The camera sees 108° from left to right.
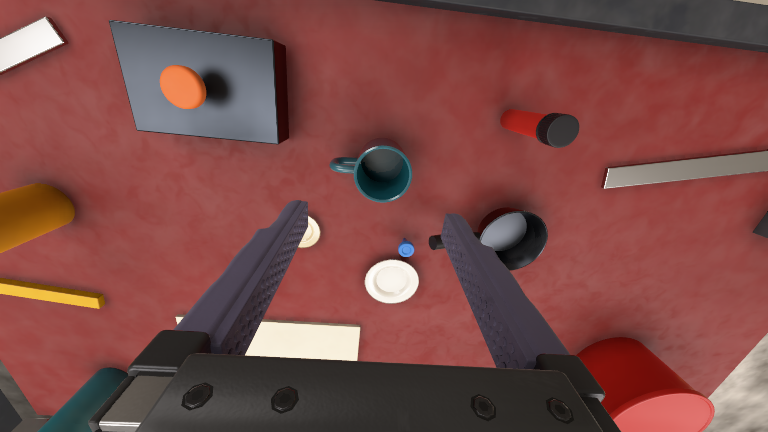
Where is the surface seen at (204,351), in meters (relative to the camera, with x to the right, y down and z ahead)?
(-0.044, 0.033, 0.069)

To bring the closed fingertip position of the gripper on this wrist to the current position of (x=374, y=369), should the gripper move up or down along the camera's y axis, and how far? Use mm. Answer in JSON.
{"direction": "down", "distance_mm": 29}

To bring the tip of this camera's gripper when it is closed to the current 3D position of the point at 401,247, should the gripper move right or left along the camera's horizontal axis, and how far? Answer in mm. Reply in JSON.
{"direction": "right", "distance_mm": 33}

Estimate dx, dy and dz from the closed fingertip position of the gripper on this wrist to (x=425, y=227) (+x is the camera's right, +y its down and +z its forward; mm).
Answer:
(76, 18, 314)

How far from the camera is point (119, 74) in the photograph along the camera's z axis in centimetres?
37.4

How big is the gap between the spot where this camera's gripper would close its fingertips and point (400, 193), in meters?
0.208

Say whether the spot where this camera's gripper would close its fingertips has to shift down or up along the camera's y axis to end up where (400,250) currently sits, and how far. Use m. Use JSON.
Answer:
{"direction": "down", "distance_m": 0.054}

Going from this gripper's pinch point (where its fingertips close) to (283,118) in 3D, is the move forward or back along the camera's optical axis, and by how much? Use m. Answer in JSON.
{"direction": "forward", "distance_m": 0.211}

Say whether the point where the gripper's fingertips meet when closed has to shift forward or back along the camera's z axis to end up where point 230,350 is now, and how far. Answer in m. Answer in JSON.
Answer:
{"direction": "back", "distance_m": 0.092}

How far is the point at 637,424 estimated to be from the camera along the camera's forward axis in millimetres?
521

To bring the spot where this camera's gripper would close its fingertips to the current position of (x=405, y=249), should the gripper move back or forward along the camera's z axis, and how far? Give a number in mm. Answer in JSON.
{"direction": "forward", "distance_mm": 289}

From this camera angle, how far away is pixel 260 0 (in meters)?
0.345

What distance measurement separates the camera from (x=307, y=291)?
1.749 feet

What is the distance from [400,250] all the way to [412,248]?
20mm

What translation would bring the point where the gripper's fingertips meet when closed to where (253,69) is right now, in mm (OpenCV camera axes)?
(-151, -177, 164)

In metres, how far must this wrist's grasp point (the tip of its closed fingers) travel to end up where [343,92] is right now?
0.288

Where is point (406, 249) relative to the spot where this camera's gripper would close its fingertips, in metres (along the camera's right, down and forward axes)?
(0.041, 0.053, 0.289)

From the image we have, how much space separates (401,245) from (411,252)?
0.021m

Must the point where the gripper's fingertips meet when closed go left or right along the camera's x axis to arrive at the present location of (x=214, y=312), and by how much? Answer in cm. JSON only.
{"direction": "left", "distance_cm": 4.4}

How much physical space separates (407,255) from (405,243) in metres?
0.023
